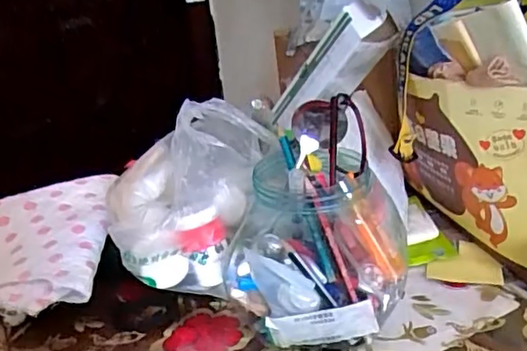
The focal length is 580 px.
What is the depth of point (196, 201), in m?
0.445
